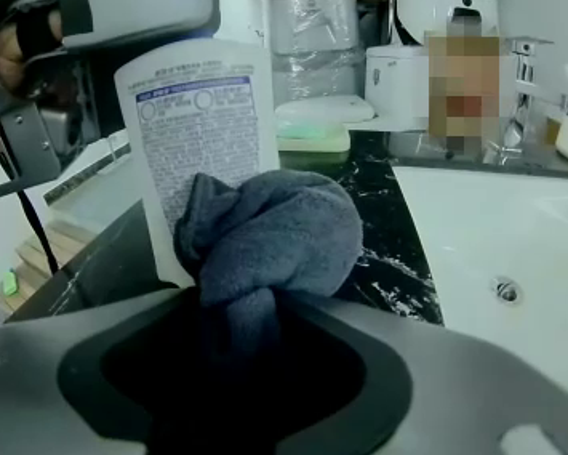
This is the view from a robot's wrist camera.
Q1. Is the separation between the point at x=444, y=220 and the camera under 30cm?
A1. Yes

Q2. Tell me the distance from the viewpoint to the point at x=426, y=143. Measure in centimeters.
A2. 35.2

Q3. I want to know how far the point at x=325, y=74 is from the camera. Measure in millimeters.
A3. 1102

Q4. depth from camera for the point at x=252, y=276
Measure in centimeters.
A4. 9.9

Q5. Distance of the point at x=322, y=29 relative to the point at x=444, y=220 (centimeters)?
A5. 120.1

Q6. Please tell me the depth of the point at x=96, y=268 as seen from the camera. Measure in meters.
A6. 0.173

